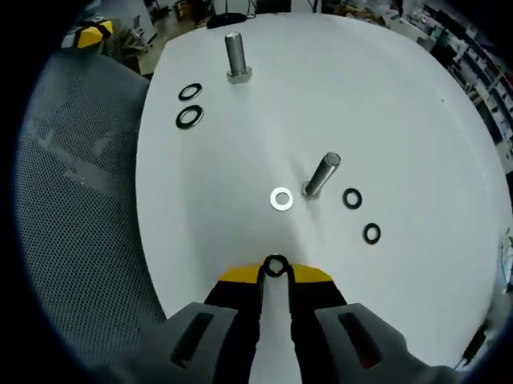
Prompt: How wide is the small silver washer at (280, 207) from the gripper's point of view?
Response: It measures about 19mm.

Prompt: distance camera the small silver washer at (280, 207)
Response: Roughly 139mm.

